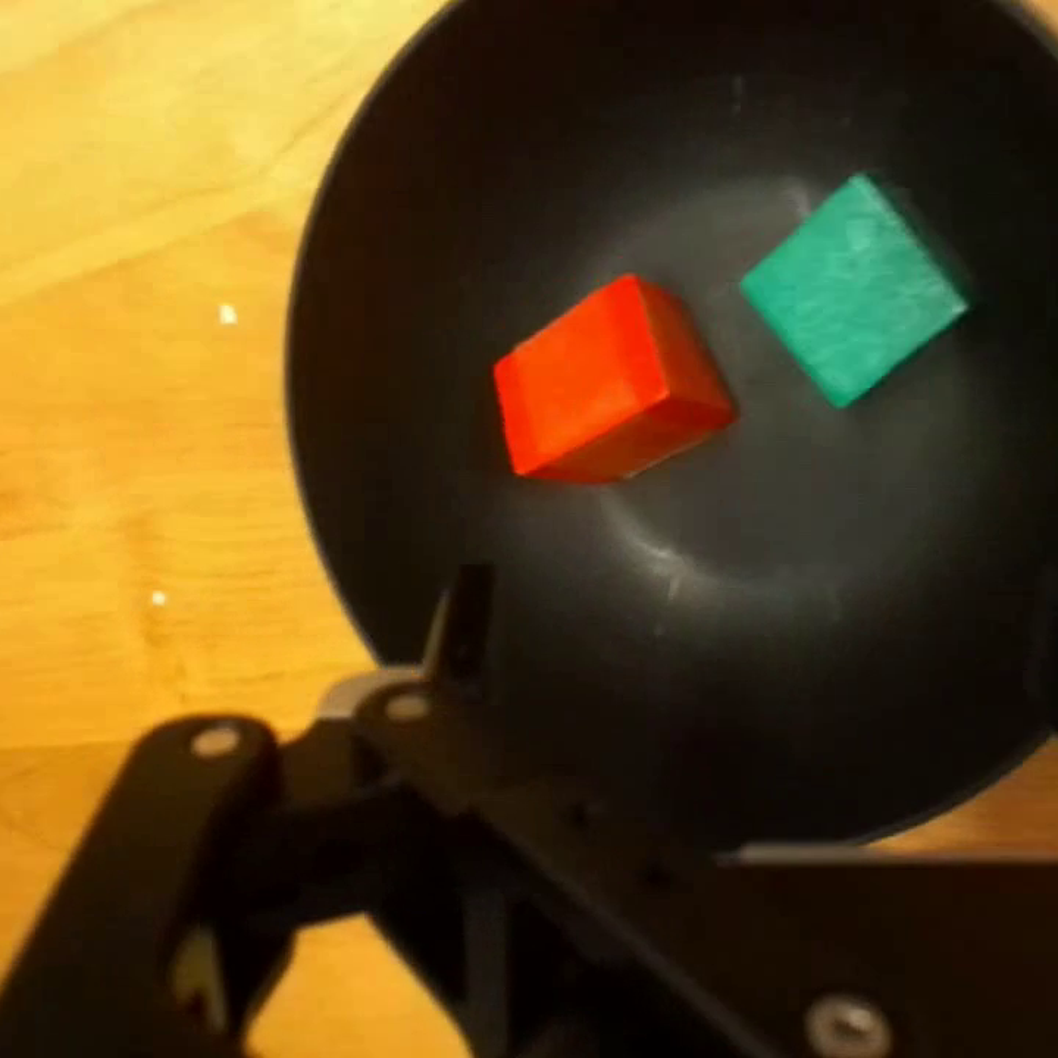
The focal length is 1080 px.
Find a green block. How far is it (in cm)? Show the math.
Location: (857, 290)
Opposite edges: (785, 345), (917, 237)
Apparent size = sqrt((917 - 785)^2 + (345 - 237)^2) = 171 px
Physical size: about 3.4 cm
Depth = focal length * physical size / apparent size = 1080 * 3.4 / 171 = 21.5 cm
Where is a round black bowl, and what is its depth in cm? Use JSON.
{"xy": [798, 506], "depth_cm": 25.4}
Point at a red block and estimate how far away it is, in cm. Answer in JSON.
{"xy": [607, 385], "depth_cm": 22.8}
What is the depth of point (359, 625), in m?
0.240
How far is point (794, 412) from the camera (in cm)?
25.0
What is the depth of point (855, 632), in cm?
24.5
